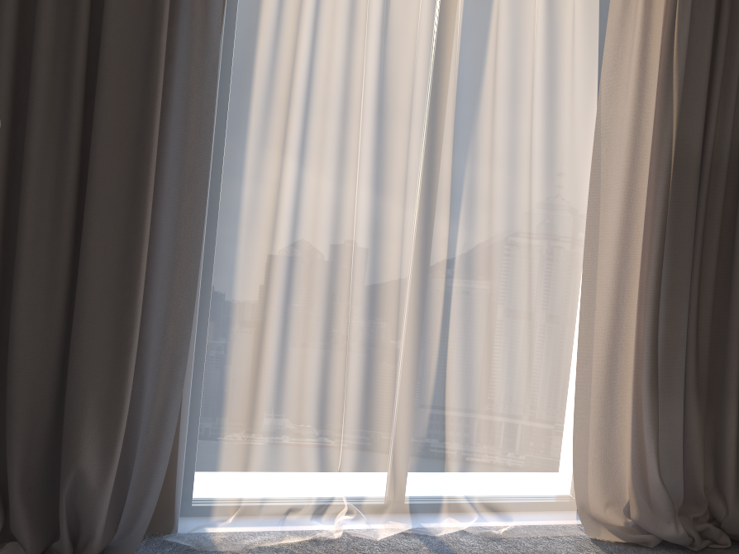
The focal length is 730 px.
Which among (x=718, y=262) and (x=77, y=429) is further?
(x=718, y=262)

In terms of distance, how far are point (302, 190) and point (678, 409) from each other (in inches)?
68.6

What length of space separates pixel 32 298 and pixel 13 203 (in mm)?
316

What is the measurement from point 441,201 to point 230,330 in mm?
887

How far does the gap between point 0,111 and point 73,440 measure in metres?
1.02

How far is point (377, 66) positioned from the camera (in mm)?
2697

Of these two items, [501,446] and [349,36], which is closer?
[349,36]

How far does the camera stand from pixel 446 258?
8.95ft

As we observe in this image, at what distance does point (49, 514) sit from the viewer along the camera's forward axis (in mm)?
2439

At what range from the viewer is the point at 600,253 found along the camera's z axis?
113 inches

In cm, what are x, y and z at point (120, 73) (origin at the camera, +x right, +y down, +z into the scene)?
(-78, -64, 240)

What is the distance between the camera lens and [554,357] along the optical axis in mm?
2902

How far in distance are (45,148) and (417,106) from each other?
1.25m

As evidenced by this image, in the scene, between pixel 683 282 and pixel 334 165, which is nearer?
pixel 334 165

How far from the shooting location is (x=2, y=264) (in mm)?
2404

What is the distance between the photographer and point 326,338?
2.68 meters

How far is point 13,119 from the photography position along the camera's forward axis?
2.40m

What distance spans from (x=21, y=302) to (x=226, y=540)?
106 centimetres

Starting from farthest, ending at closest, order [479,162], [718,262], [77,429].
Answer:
1. [718,262]
2. [479,162]
3. [77,429]

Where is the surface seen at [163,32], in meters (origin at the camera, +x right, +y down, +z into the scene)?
(-0.65, -0.78, 2.40)

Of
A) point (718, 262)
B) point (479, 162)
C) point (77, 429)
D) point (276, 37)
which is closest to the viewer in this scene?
point (77, 429)

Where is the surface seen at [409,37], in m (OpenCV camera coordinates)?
(0.15, -0.86, 2.62)

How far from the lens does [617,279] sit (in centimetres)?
287
